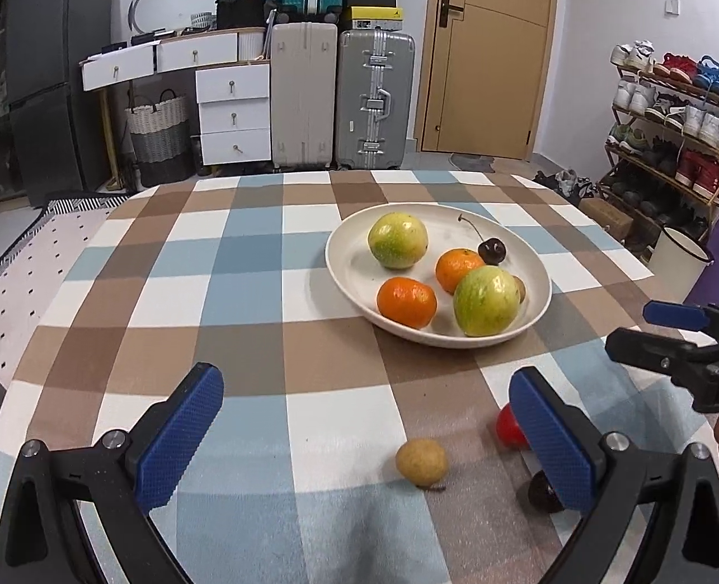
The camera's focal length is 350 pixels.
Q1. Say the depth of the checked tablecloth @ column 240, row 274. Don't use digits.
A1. Thirty-seven centimetres.

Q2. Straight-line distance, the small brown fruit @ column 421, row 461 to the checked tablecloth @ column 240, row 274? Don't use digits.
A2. Twenty-eight centimetres.

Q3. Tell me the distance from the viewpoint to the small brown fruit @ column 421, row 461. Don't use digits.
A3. Nineteen centimetres.

